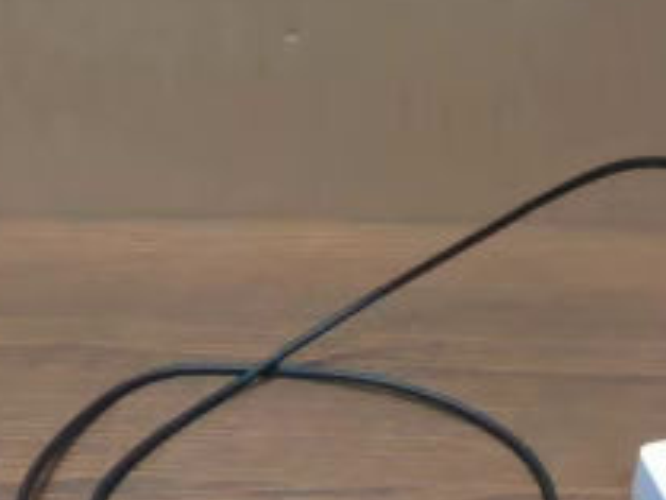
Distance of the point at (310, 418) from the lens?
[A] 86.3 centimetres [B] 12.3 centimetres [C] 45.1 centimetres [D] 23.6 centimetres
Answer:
C
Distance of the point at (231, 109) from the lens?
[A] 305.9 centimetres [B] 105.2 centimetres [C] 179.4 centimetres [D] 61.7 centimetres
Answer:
D
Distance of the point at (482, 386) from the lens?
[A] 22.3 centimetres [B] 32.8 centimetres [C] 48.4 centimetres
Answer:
C
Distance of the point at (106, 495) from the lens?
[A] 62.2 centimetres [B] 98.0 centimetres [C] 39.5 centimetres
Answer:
C
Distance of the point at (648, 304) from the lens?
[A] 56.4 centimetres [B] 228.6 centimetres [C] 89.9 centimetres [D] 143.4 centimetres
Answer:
A
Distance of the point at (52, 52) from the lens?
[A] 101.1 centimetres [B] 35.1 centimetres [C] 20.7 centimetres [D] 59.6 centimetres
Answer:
D
